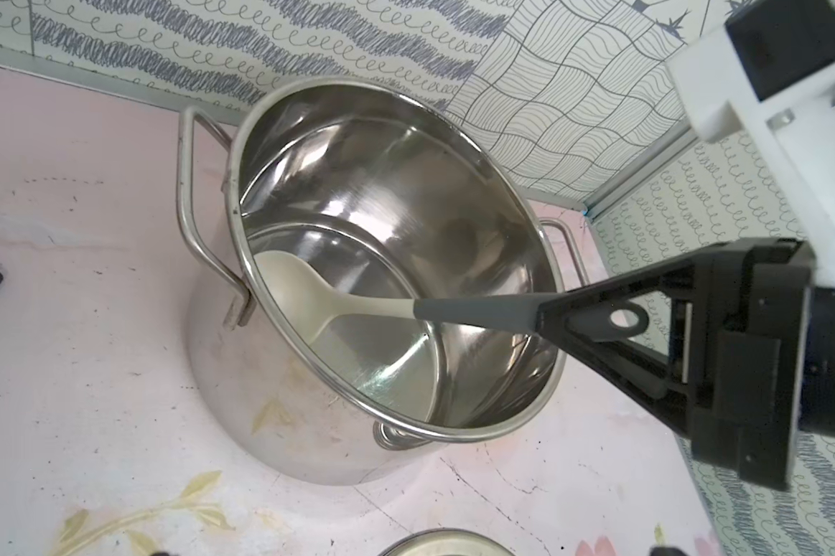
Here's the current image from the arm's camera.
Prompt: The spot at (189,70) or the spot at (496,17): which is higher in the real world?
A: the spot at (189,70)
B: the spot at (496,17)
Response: B

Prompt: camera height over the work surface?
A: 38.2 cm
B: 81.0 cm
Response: A

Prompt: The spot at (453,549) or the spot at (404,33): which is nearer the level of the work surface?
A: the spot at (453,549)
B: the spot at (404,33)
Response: A

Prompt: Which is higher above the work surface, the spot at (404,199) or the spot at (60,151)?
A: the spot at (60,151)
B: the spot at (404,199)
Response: B

